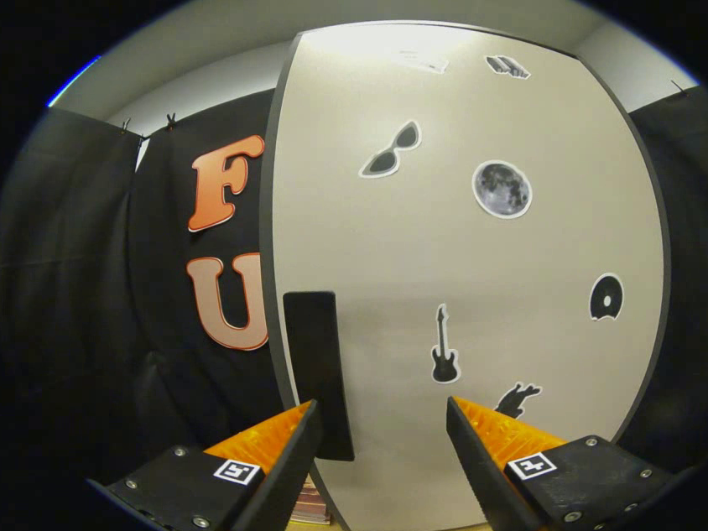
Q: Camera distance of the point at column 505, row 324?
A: About 148 mm.
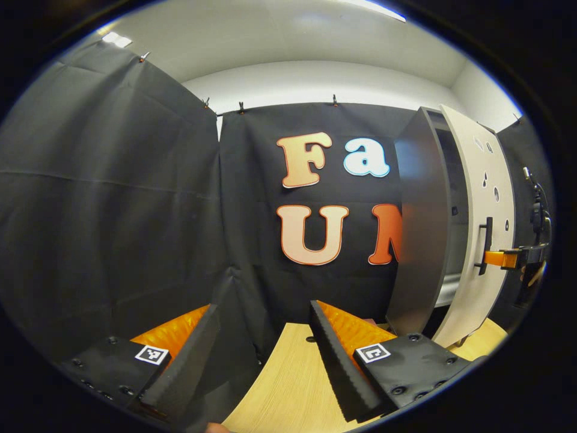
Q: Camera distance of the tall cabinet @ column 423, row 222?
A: About 535 mm.
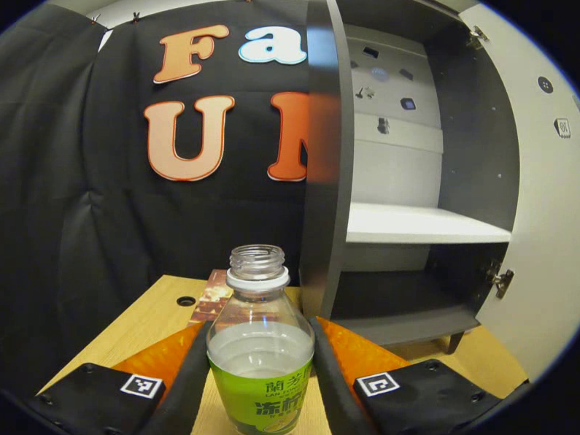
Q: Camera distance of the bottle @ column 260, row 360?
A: About 91 mm.
